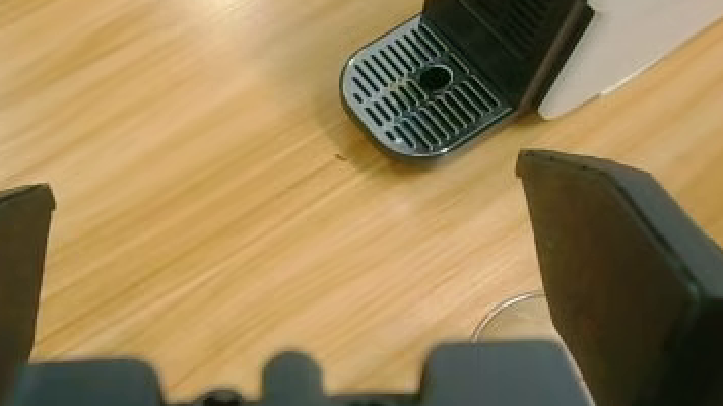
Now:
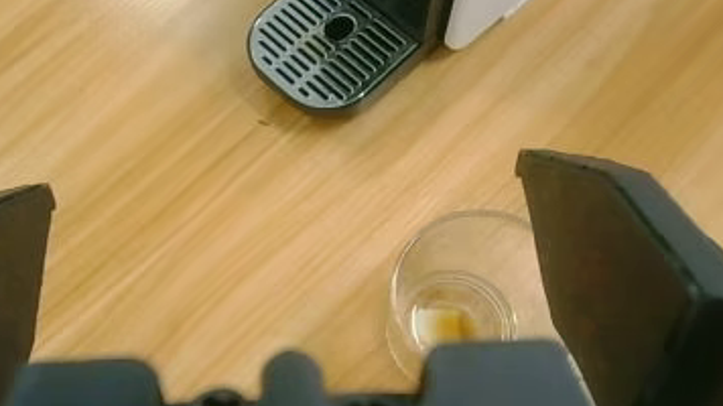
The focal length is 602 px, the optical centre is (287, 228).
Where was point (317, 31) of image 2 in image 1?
[413, 78]
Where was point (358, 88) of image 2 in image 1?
[445, 141]
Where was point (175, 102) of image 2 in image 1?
[256, 122]
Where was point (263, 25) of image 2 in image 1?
[358, 62]
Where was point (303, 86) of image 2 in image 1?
[390, 130]
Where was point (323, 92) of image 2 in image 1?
[410, 139]
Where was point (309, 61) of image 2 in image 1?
[400, 106]
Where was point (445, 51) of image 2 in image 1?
[536, 119]
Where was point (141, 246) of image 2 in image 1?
[199, 259]
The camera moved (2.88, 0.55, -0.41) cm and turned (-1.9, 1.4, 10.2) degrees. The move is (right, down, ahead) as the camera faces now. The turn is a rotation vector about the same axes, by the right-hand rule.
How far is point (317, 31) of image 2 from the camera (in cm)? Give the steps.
Same point in image 1: (413, 78)
Lens distortion: small
With the camera's turn undone = (413, 78) rotated by (1.9, -1.4, -10.2) degrees = (368, 39)
Disparity in x = 368 − 317 = 51 px
Pixels from centre = 368 − 287 = 81 px
Depth = (focal length × move right − pixels from centre × move ahead) / disparity = (602 × 2.88 − 81 × (-0.41)) / 51 = (1733.76 − (-33.21)) / 51 = 1766.97 / 51 = 34.6 cm
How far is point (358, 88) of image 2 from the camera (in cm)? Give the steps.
Same point in image 1: (445, 141)
Lens distortion: small
With the camera's turn undone = (445, 141) rotated by (1.9, -1.4, -10.2) degrees = (411, 96)
Disparity in x = 411 − 358 = 53 px
Pixels from centre = 411 − 287 = 124 px
Depth = (focal length × move right − pixels from centre × move ahead) / disparity = (602 × 2.88 − 124 × (-0.41)) / 53 = (1733.76 − (-50.84)) / 53 = 1784.6 / 53 = 33.7 cm
